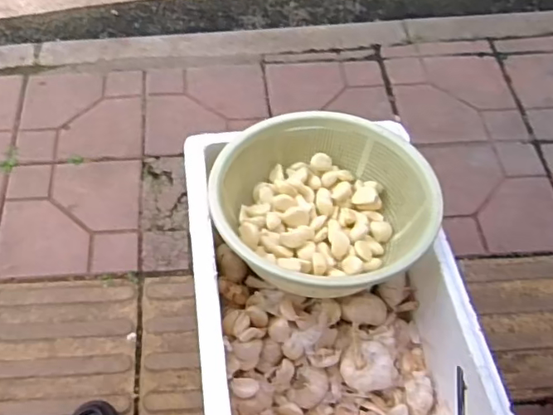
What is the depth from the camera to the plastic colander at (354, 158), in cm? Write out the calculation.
Edge pixels: (208, 204), (444, 204)
True size parallel to the image plane ≈ 27.9 cm
Size in the image = 444 - 208 = 236 px
Focal length ≈ 520 px
Distance from the camera = focal length × true size / size in the image = 520 × 27.9 / 236 = 61.5 cm
